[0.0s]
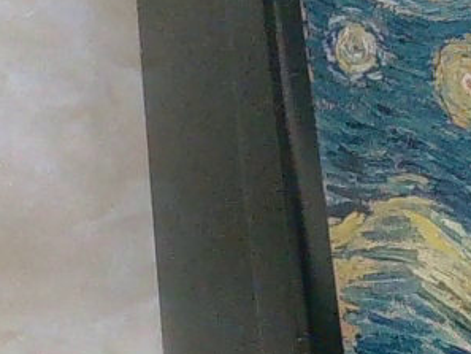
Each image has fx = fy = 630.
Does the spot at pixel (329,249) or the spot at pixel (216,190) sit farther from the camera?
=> the spot at pixel (216,190)
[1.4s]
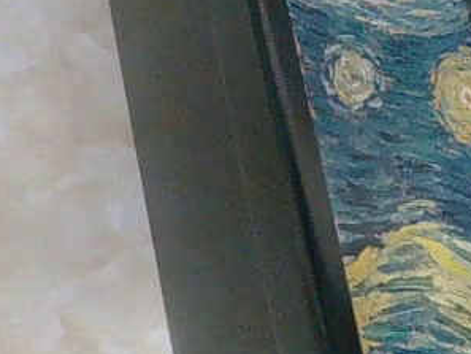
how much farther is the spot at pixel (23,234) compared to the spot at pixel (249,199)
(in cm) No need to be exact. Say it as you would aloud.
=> six centimetres
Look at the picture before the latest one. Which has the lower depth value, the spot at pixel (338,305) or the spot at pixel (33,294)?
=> the spot at pixel (338,305)
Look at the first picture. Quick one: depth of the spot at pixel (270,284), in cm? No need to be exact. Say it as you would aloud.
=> nine centimetres
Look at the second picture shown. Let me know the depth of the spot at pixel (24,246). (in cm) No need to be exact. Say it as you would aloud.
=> fifteen centimetres
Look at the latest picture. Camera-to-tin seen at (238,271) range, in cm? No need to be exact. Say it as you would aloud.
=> eleven centimetres
